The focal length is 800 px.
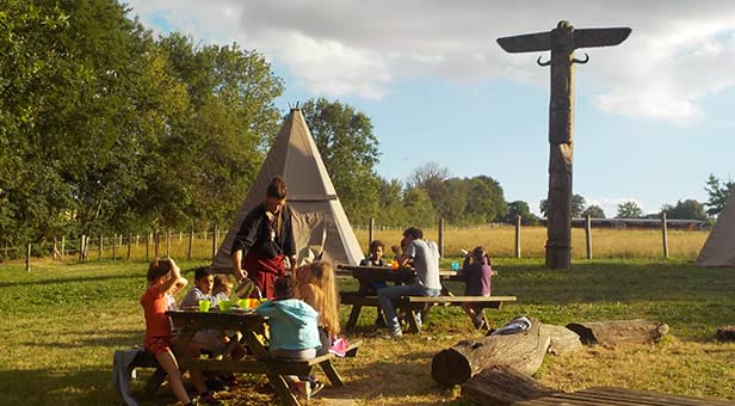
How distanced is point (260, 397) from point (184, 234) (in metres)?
33.4

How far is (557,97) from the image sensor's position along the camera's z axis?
17844 mm

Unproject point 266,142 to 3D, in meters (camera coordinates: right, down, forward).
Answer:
(-6.15, -3.68, 49.00)

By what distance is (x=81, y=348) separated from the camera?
8648 mm

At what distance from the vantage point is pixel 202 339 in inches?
255

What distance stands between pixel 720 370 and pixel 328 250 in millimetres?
9502

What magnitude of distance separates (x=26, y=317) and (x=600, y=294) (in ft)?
30.1

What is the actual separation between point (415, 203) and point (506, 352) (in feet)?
201

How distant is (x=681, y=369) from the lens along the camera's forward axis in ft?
24.6

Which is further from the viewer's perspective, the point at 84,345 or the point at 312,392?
the point at 84,345

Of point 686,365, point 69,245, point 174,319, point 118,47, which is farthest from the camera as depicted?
point 69,245

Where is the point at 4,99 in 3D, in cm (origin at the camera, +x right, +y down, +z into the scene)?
(-681, -193, 1505)

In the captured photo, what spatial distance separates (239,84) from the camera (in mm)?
49156

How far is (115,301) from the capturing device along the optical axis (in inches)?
538

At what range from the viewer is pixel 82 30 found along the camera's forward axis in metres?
25.3

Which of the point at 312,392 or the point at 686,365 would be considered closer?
the point at 312,392

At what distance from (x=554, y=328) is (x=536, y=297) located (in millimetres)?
4930

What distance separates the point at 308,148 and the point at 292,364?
36.7ft

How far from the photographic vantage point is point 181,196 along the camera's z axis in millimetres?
32750

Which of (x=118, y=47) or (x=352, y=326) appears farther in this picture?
(x=118, y=47)

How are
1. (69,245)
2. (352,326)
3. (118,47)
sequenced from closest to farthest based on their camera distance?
(352,326)
(118,47)
(69,245)

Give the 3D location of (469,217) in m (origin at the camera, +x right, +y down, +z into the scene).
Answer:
(10.07, 1.47, 79.25)

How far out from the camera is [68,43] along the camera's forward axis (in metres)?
24.1
